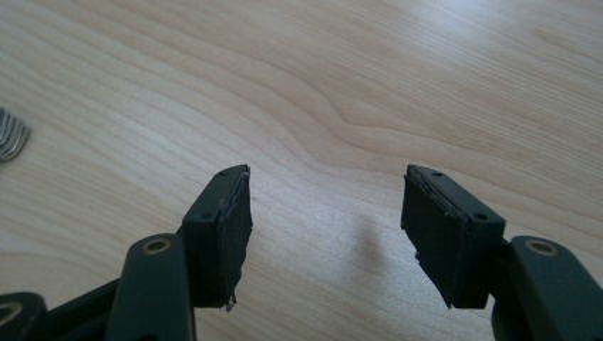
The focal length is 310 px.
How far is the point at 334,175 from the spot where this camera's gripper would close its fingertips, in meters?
0.027

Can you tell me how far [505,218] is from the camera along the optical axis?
0.134 metres

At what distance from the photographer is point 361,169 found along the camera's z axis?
140 millimetres

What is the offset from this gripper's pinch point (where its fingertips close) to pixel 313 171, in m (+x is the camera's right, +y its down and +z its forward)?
(-0.003, -0.006, 0.026)

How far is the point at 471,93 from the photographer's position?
158mm

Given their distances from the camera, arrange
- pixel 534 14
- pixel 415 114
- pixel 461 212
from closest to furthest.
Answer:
pixel 461 212, pixel 415 114, pixel 534 14

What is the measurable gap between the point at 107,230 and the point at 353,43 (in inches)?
5.85

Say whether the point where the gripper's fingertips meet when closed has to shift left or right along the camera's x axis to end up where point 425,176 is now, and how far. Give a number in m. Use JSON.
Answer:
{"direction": "right", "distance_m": 0.027}

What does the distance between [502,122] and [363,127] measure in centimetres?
7.0

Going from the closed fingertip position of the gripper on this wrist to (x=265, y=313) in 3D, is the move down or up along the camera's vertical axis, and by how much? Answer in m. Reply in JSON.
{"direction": "down", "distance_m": 0.047}

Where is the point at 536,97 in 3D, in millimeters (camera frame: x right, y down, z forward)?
(122, -38, 159)

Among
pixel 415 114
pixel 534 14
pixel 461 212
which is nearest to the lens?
pixel 461 212

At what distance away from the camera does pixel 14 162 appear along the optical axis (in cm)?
13.4

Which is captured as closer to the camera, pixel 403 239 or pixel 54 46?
pixel 403 239

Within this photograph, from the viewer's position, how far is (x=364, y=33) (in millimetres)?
171

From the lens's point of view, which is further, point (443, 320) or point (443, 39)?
point (443, 39)

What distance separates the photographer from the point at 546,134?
15.1cm

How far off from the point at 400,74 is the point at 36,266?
0.182 meters

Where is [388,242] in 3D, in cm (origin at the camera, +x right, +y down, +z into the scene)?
(3.6, 3.0, 12.8)

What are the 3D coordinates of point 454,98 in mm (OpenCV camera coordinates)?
(78, -36, 156)

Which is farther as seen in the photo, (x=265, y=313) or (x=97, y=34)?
(x=97, y=34)

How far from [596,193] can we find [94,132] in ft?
0.758

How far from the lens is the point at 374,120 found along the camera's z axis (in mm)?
150

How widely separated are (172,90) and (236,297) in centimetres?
10.2

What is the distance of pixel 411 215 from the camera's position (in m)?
0.093

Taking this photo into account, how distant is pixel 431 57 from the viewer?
16.6 cm

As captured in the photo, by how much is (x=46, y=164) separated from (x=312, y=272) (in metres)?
0.124
